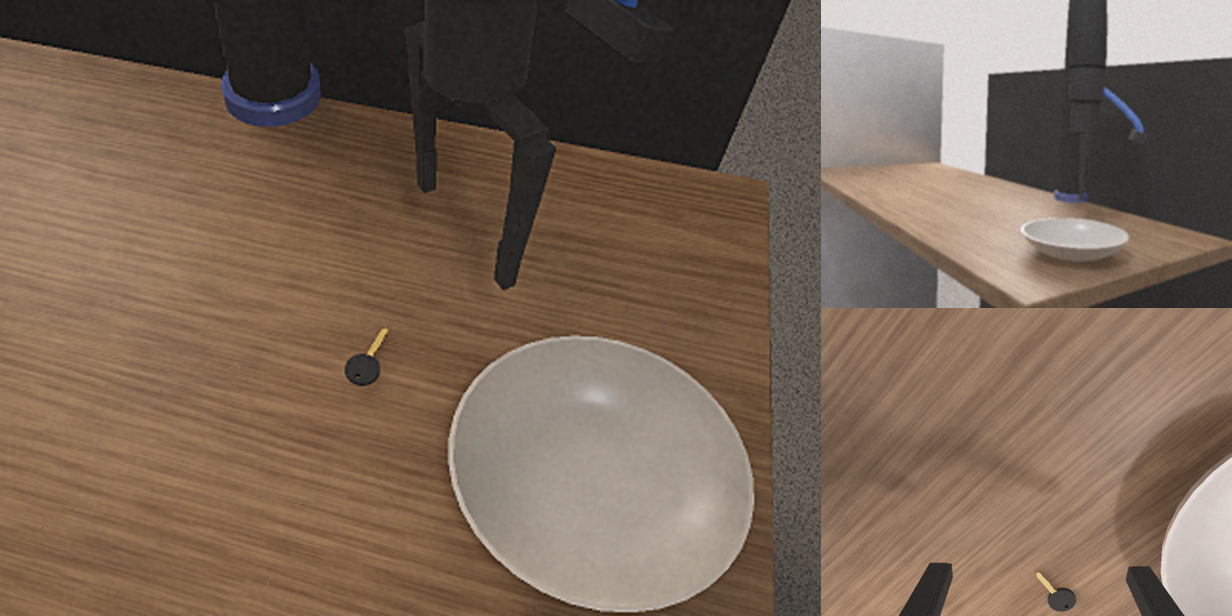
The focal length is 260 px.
Any idea how far the key @ (1058,596) is from the spot at (1212,607)? 122 mm
In this picture, how far from the camera is the key @ (1058,596)? 229 mm
Camera-to-spot at (1062,413) range? 177 mm
How far does the spot at (1107,538) lie from the point of view of this shot? 212 mm
Checking: how far is the spot at (1008,392) from my camera right now? 171 mm
What's the length of the vector from the spot at (1008,392) to the spot at (1074,444)? 57 mm
Measure how far the spot at (1107,538) and the spot at (1062,413) are from each other. 109 mm
Which sits in front relative to the camera, the spot at (1212,607) or the spot at (1064,407)? The spot at (1064,407)
